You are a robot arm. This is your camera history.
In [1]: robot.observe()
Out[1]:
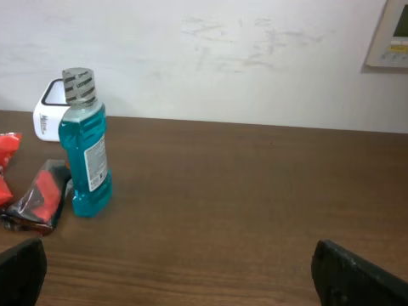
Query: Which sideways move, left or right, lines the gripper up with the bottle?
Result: left
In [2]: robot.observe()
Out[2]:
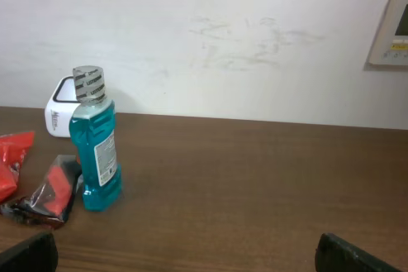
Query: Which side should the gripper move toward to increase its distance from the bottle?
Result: right
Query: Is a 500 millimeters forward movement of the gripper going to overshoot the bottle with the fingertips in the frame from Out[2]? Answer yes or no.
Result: Yes.
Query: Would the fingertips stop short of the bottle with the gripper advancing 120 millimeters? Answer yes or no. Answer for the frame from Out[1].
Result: Yes.
